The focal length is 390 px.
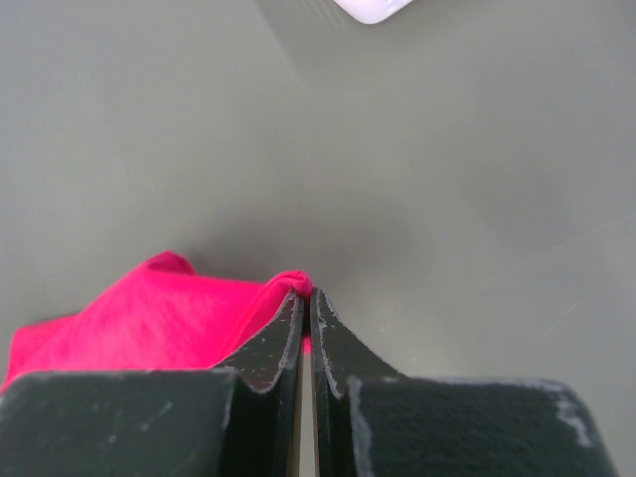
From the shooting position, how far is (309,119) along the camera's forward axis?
0.27 metres

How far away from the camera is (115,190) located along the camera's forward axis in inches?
12.81

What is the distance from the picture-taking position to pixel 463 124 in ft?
0.78

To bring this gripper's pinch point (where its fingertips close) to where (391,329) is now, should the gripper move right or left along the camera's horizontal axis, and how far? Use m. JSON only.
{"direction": "right", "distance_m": 0.050}

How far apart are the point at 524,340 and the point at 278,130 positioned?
0.21m

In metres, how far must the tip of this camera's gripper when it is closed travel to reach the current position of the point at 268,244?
0.13

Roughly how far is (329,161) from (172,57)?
163 mm

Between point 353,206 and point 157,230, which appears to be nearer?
point 353,206

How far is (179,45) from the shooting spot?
1.011 feet

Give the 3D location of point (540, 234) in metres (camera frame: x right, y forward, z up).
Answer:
(0.128, 0.222, 0.005)

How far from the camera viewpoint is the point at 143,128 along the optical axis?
1.041ft

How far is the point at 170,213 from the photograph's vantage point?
306 mm

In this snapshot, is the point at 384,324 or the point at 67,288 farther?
the point at 67,288

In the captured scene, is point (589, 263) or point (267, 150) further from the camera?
point (267, 150)

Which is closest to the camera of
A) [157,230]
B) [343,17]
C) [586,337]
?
[586,337]

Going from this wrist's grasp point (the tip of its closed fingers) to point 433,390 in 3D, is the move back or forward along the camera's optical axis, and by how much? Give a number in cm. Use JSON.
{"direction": "back", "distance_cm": 11.6}

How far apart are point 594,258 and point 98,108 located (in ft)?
1.26

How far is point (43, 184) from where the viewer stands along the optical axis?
0.35m

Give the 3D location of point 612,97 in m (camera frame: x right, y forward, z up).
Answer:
(0.162, 0.212, 0.079)

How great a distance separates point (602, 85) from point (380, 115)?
0.12 metres

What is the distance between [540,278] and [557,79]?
115mm

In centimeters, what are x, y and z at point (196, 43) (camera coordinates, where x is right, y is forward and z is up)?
(-9.5, 30.3, 15.6)

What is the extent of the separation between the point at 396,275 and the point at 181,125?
0.662ft

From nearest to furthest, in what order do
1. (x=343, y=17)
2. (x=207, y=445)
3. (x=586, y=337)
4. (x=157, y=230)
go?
1. (x=207, y=445)
2. (x=586, y=337)
3. (x=343, y=17)
4. (x=157, y=230)

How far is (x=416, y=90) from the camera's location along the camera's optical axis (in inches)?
9.71

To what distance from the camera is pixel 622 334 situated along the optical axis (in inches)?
8.18

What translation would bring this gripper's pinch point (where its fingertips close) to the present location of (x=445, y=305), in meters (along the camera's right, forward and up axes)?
(0.082, 0.089, -0.019)
